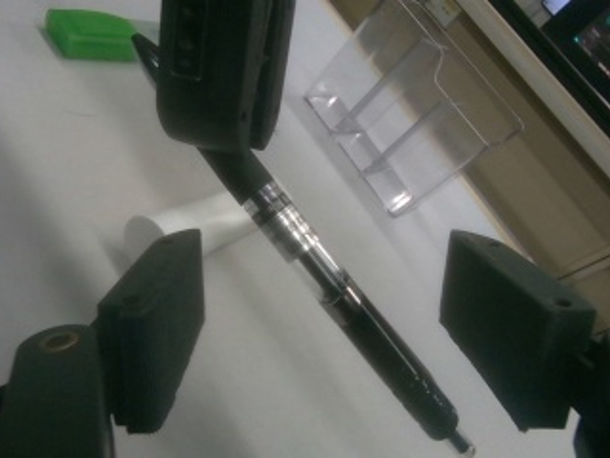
From the lens, pixel (x=488, y=422) is about 26 cm away.
From the lens, the barrel at (x=330, y=287) is about 11 cm away.
From the lens, pixel (x=162, y=35) is about 9 cm away.
From the lens, pixel (x=203, y=205) is about 18 cm away.
From the lens, pixel (x=500, y=436) is about 26 cm away.
From the lens, pixel (x=252, y=247) is about 21 cm away.
In camera coordinates, pixel (x=359, y=275) has a depth of 26 cm.
The estimated depth of pixel (x=599, y=439) from the camera is 6 cm.
